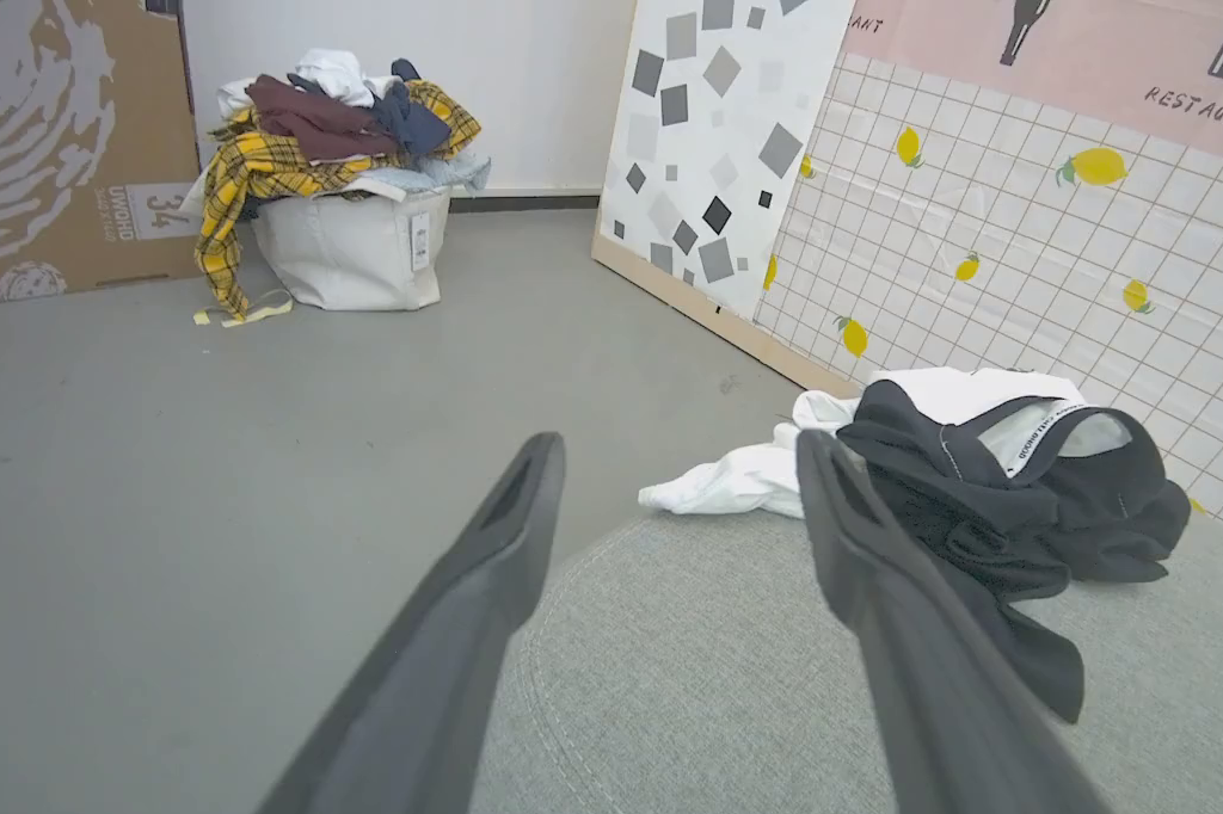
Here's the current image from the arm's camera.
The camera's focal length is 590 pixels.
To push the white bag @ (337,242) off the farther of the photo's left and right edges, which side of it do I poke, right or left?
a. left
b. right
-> a. left
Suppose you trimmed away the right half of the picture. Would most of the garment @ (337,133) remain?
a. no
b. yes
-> b. yes
